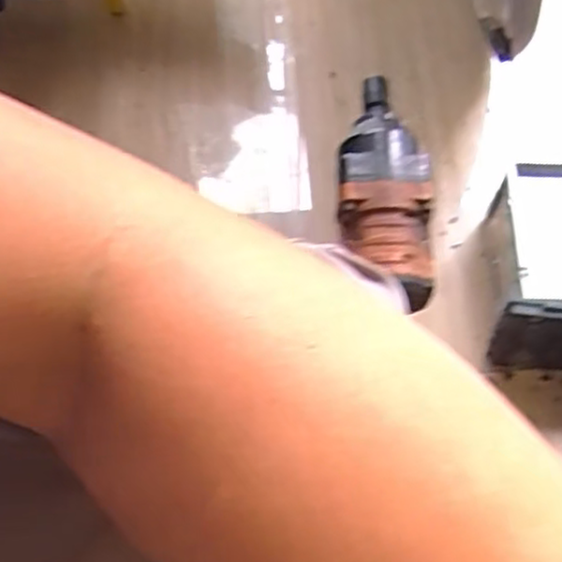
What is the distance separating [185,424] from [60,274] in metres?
0.045

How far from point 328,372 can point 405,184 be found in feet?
1.229

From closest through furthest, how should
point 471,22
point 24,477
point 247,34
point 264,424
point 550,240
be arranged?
point 264,424 < point 24,477 < point 550,240 < point 471,22 < point 247,34

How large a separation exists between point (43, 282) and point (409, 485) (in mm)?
98

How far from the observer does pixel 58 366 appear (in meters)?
0.187

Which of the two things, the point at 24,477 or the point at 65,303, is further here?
the point at 24,477

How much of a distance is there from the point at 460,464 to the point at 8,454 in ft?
0.544

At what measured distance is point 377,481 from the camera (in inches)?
6.78

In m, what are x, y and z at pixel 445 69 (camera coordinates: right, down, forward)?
(0.221, -0.285, 0.975)

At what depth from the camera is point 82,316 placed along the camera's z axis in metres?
0.180

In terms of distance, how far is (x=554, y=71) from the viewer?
0.980 m

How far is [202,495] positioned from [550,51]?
960 mm

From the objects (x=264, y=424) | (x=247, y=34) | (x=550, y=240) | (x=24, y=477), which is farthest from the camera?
(x=247, y=34)

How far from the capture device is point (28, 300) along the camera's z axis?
175 millimetres

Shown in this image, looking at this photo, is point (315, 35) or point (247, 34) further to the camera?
point (247, 34)

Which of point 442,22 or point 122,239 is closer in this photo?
point 122,239

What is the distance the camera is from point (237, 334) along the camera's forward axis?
6.87 inches

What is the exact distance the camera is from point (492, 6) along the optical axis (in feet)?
2.602

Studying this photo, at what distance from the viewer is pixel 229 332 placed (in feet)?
0.573

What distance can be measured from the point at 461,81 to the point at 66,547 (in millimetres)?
863

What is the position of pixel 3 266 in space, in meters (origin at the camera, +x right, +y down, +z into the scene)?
(-0.062, -0.003, 0.172)

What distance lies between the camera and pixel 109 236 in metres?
0.180

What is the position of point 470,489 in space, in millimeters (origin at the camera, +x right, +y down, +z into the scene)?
(46, 50, 176)
